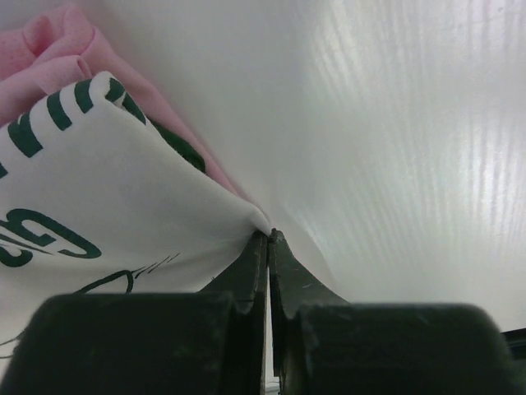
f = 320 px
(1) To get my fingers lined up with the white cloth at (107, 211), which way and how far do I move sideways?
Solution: 0.060 meters left
